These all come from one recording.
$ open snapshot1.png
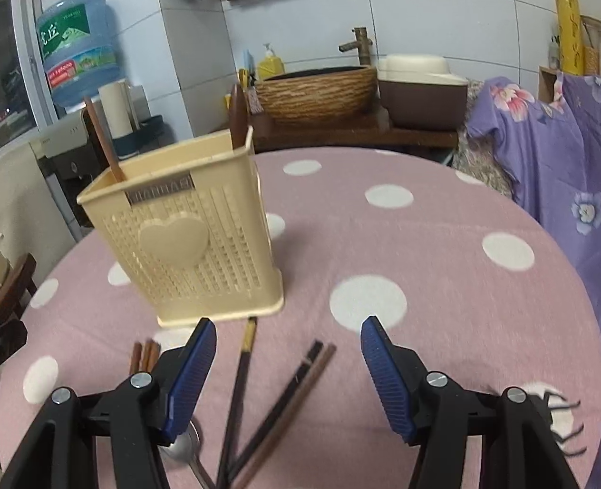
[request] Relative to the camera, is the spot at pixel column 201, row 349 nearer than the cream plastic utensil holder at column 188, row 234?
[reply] Yes
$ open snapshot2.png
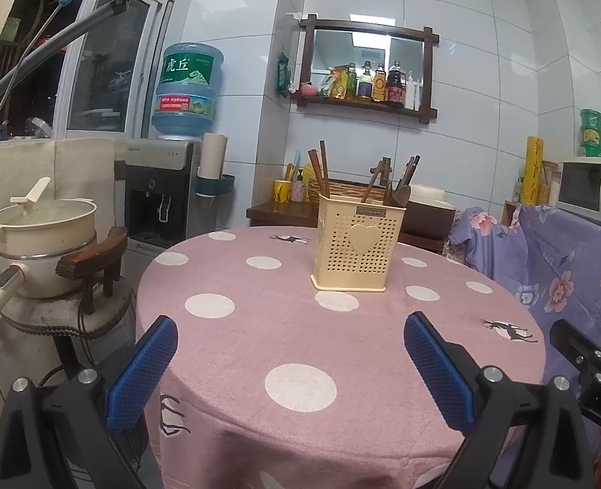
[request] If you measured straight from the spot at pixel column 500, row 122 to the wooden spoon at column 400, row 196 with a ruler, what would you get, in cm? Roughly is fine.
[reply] 133
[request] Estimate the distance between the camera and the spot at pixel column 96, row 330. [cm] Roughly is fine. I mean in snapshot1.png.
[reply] 27
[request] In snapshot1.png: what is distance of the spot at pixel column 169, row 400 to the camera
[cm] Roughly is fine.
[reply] 7
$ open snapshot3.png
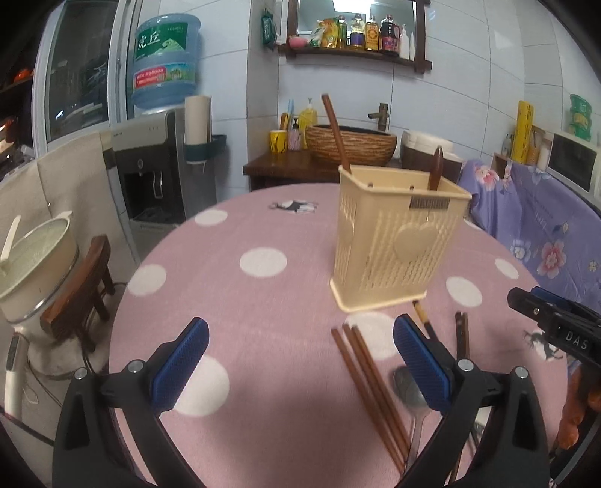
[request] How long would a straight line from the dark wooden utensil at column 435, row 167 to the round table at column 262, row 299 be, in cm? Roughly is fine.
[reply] 27
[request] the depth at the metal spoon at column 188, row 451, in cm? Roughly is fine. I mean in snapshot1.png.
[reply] 16
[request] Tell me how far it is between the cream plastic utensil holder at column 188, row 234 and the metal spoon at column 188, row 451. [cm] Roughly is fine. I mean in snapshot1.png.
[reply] 16
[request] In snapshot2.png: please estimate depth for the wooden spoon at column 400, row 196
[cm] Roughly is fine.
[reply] 45
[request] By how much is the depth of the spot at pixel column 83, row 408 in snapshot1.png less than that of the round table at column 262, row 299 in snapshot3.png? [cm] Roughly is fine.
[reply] 22
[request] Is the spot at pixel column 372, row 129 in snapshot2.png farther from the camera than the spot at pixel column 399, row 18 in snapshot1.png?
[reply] Yes
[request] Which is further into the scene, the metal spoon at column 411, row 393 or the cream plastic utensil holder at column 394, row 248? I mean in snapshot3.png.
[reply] cream plastic utensil holder
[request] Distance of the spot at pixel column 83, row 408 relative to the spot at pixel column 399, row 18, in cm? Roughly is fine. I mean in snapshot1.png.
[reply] 122
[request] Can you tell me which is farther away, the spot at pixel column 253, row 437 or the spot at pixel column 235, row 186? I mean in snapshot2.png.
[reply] spot at pixel column 235, row 186
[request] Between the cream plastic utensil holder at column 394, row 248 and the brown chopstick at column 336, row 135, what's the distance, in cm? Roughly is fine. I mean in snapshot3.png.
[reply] 13
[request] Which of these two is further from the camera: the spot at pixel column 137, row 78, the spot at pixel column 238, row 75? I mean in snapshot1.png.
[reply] spot at pixel column 238, row 75
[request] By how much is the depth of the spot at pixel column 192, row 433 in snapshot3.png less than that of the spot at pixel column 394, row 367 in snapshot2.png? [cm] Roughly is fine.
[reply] 15
